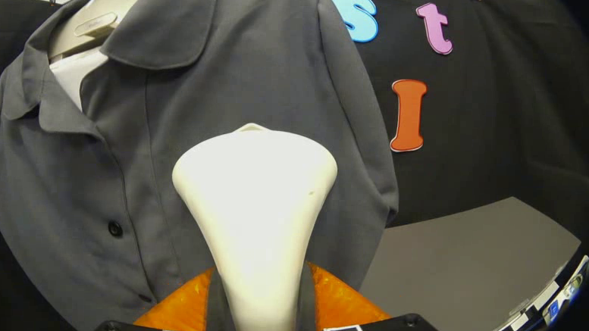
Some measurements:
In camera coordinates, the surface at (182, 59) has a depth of 0.15 m.
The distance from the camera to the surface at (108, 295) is 0.19 m.
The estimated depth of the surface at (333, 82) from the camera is 0.18 m.
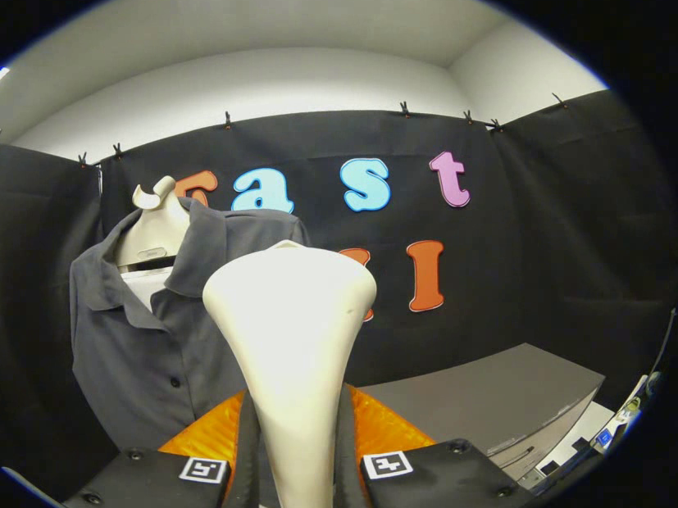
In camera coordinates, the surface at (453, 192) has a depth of 1.16 m.
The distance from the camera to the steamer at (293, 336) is 0.12 m.
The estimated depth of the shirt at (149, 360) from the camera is 0.28 m.
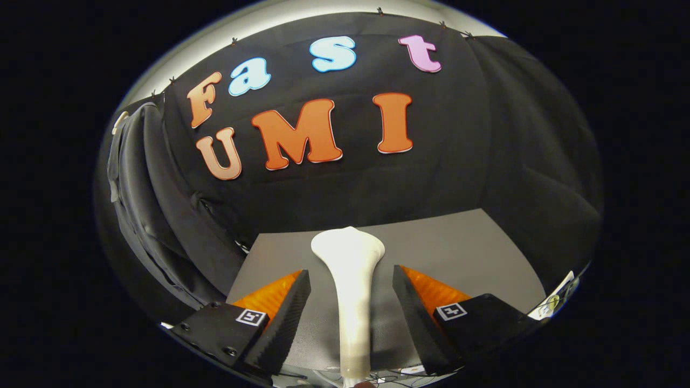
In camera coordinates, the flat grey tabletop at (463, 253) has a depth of 0.27 m.
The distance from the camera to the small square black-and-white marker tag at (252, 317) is 0.06 m.
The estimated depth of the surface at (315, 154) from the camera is 0.80 m.
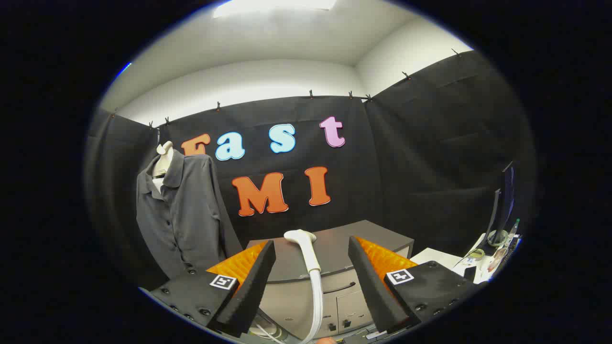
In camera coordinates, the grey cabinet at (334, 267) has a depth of 0.37 m.
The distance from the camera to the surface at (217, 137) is 1.07 m.
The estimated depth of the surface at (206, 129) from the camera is 1.05 m.
